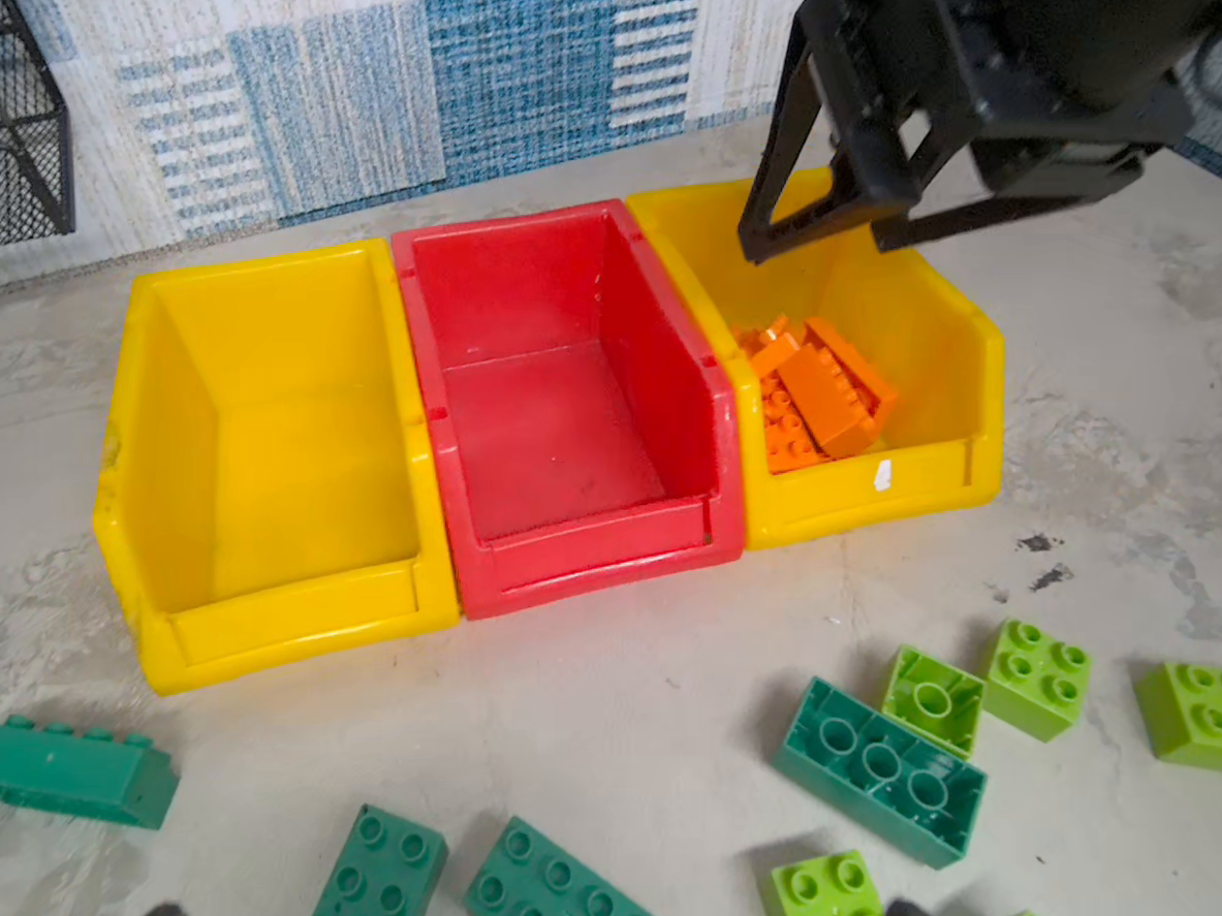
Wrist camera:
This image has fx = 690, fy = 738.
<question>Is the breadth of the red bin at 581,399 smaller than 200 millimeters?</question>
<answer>yes</answer>
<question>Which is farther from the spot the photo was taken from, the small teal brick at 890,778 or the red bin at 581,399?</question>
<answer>the red bin</answer>
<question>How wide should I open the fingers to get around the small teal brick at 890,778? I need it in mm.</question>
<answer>37 millimeters</answer>
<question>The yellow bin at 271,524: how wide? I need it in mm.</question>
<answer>118 millimeters</answer>
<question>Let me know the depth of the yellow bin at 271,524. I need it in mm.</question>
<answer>338 millimeters</answer>
